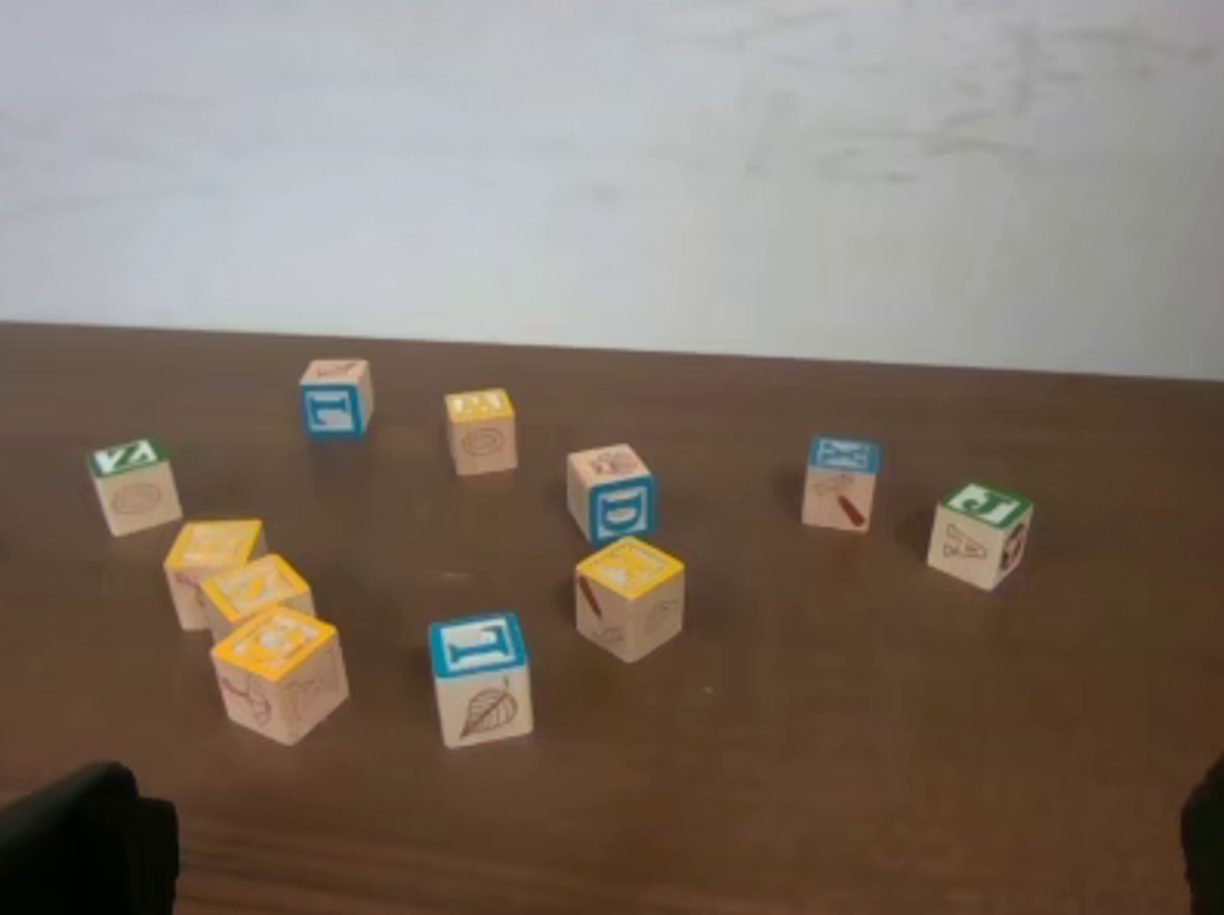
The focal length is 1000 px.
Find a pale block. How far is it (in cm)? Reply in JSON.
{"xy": [479, 660], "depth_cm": 32.5}
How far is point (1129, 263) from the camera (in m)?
0.571
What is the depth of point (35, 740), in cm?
33.6
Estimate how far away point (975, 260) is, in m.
0.580
